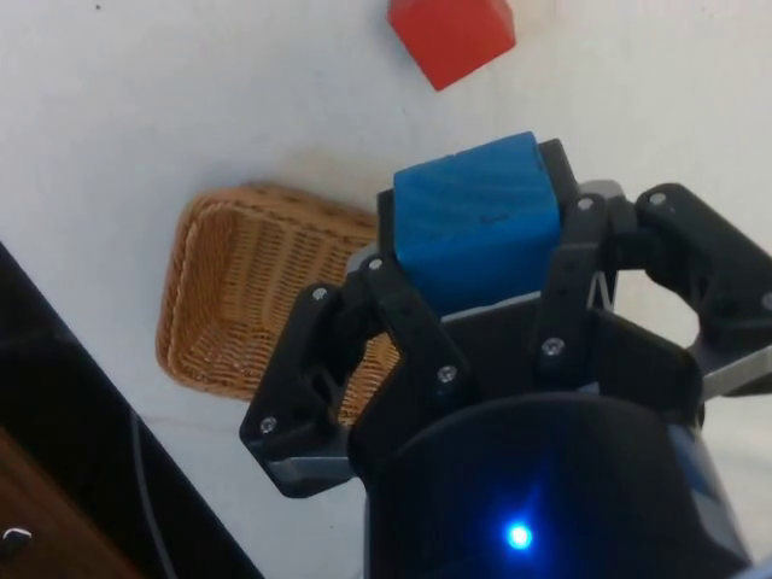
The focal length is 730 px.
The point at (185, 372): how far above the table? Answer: Its height is 6.3 centimetres.
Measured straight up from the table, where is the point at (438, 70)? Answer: It's 5.0 centimetres up.
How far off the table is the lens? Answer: It's 42.1 centimetres up.
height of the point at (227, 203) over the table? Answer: It's 6.2 centimetres up.
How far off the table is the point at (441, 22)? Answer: It's 5.1 centimetres up.
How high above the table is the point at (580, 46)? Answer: It's 0.0 centimetres up.
